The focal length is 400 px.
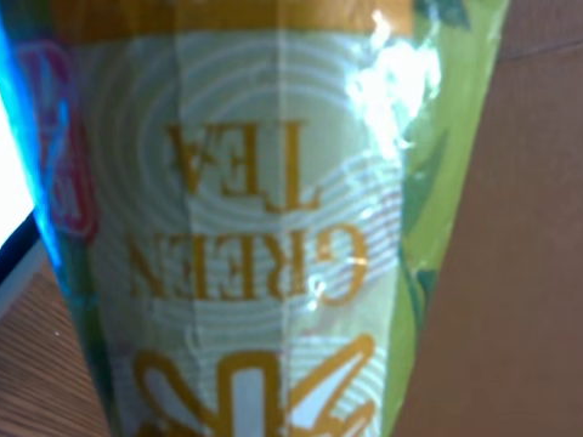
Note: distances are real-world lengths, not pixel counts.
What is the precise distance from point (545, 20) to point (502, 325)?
0.214m

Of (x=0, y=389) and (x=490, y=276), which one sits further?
(x=490, y=276)

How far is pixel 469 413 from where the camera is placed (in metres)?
0.408

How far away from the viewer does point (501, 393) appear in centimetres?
36.8

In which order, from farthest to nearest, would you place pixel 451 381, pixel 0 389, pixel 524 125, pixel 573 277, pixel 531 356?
pixel 451 381
pixel 531 356
pixel 573 277
pixel 524 125
pixel 0 389

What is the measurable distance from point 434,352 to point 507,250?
0.136 meters

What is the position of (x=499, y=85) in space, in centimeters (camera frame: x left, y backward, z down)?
(-8.6, -16.8, -5.5)

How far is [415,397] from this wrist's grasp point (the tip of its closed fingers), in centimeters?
36.7

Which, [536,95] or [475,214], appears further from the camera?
[475,214]

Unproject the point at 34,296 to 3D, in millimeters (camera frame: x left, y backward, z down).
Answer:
(117, -170, 36)

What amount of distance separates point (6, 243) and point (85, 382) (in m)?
0.124

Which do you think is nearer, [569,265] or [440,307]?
[569,265]

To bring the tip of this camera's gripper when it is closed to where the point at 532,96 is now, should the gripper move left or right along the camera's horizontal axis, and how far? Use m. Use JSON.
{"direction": "right", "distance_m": 0.106}

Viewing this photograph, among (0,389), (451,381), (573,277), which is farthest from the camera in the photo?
(451,381)

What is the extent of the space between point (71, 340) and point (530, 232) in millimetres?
246

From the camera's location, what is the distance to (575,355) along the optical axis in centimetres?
30.1

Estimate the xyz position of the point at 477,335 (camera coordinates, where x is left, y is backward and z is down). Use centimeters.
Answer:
(-13.9, -30.6, 8.8)

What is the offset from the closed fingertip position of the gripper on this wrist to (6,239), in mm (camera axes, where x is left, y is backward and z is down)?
(66, -1, -29)

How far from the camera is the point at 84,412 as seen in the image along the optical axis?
7.35 inches

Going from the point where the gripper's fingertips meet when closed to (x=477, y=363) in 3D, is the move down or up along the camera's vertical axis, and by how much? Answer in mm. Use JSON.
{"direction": "down", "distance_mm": 85}

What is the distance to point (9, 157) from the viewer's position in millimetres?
94

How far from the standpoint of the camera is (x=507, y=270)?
248 mm

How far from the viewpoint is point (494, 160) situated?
19.4cm

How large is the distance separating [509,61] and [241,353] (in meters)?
0.163

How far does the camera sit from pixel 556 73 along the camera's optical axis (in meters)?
0.161

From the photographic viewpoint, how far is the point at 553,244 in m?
0.226
